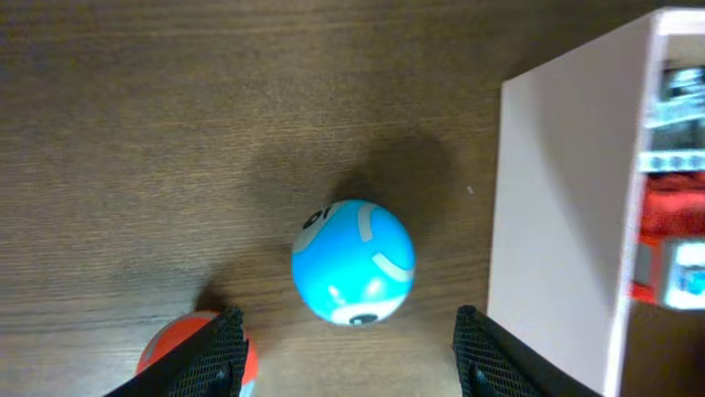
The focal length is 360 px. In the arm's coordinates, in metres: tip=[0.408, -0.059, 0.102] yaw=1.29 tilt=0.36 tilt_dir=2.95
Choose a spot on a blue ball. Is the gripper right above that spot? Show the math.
Blue ball: pixel (354, 259)
Going straight down, the gripper lands at: (356, 265)
Gap right in the picture ≈ -0.002 m
Gap up in the picture ≈ 0.002 m
Picture right, in the arm's axes = (cos(yaw), sin(yaw)) = (cos(1.29), sin(1.29)) = (0.277, 0.961)
Picture up, in the arm's axes = (-sin(yaw), cos(yaw)) = (-0.961, 0.277)
Move = gap right × picture right + gap up × picture up = -0.002 × (0.277, 0.961) + 0.002 × (-0.961, 0.277) = (-0.002, -0.001) m
Target = tip + move = (0.408, -0.059) + (-0.002, -0.001) = (0.406, -0.060) m
Distance to move = √((-0.002)² + (-0.001)²) = 0.002 m
Lined up (within 0.02 m)? 0.002 < 0.02, so yes
